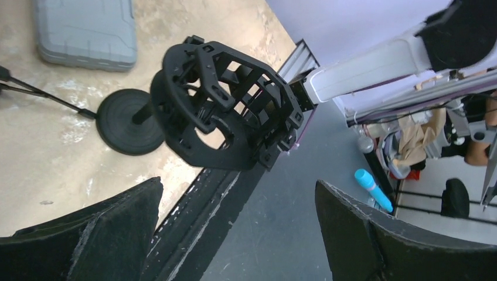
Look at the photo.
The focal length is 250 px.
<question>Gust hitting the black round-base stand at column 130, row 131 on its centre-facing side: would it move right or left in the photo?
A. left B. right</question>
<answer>A.</answer>
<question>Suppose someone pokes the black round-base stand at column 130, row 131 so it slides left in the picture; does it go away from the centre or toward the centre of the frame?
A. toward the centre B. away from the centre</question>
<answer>B.</answer>
